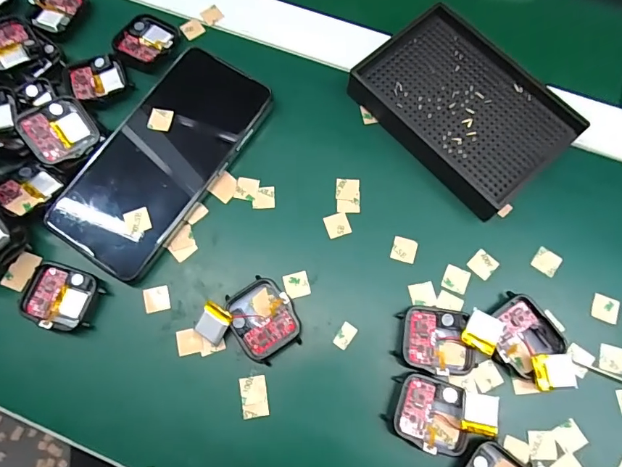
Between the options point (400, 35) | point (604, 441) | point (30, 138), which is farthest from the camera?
point (400, 35)

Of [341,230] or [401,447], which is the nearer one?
[401,447]

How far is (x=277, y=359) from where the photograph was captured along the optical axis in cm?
26.7

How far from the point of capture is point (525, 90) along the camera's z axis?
0.981 ft

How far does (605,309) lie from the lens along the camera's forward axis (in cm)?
27.4

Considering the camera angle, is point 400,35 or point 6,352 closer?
point 6,352

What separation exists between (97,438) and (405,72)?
1.013 ft

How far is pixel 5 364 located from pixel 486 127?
1.139ft

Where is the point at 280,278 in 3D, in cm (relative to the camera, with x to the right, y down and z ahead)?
(-1.9, 2.9, 28.1)

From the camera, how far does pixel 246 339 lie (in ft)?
0.863

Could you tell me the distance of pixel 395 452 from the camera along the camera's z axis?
25.2 cm

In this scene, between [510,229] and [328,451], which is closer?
[328,451]

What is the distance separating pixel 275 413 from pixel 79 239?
0.166 m

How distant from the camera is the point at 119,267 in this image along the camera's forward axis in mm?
274

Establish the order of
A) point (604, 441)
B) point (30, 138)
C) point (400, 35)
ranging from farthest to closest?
point (400, 35)
point (30, 138)
point (604, 441)

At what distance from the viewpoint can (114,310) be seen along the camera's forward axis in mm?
276

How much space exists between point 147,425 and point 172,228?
121 millimetres

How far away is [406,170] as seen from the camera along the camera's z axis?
300 mm

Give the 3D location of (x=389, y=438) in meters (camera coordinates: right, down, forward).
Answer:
(0.046, 0.120, 0.254)

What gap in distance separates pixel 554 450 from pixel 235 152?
0.267 m

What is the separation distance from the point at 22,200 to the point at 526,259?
13.00 inches

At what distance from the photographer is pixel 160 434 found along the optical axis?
257 millimetres

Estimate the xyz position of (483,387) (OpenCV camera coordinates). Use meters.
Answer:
(0.104, 0.092, 0.260)
